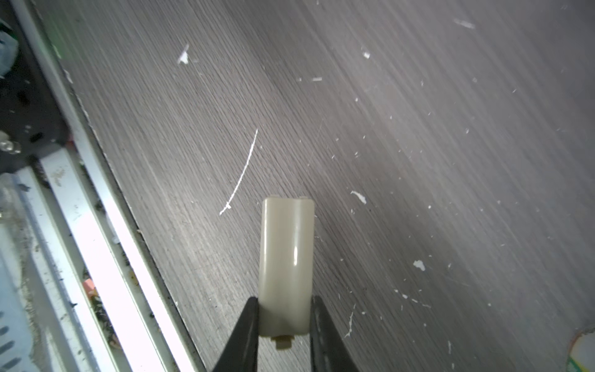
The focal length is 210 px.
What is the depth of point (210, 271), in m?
0.17
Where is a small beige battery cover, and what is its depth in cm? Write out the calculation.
Pixel: (288, 214)
Edge pixels: (259, 272), (312, 274)
Span in pixels = √((312 − 259)² + (274 − 272)²) = 53 px
True span ≈ 2.3 cm
Depth = focal length × true span ÷ span in pixels = 210 × 2.3 ÷ 53 = 9.1 cm
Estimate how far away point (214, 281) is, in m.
0.17
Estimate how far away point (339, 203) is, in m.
0.19
